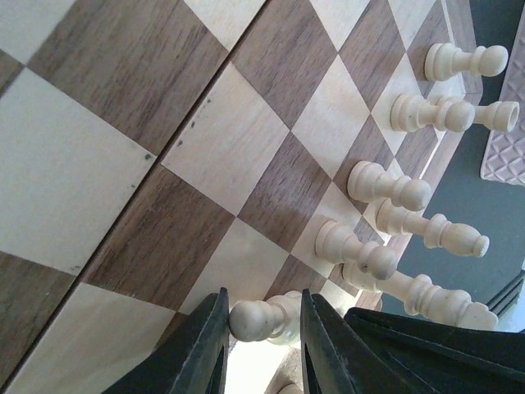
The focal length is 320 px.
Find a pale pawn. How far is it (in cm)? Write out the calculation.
Location: (371, 184)
Edge pixels: (349, 176), (430, 198)
Size in pixels = √((430 − 349)² + (198 − 176)²) = 84 px
True size ≈ 2.9 cm
Distance = focal length × true size / size in pixels = 320 × 2.9 / 84 = 11.0 cm
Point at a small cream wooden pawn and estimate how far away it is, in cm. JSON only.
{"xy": [445, 61], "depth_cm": 13.3}
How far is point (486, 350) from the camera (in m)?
0.078
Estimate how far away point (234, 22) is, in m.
0.077
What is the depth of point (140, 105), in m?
0.068
